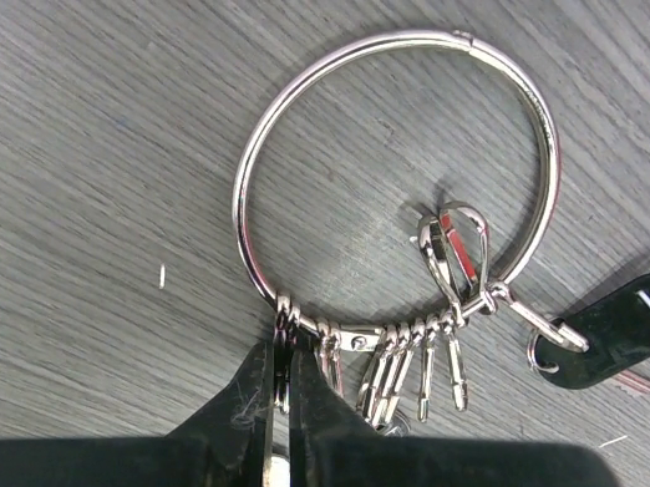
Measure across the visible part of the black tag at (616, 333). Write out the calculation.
True span ≈ 2.2 cm
Endpoints: (599, 299), (632, 365)
Span in pixels = sqrt((632 - 599)^2 + (365 - 299)^2) = 74 px
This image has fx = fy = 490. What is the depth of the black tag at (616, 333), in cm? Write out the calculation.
Depth = focal length * true span / span in pixels = 490 * 2.2 / 74 = 14.6 cm
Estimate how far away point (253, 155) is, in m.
0.115
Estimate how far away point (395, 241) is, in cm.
13.3
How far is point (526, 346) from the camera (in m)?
0.158
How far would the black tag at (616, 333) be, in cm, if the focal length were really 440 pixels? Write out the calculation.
Depth = focal length * true span / span in pixels = 440 * 2.2 / 74 = 13.1 cm
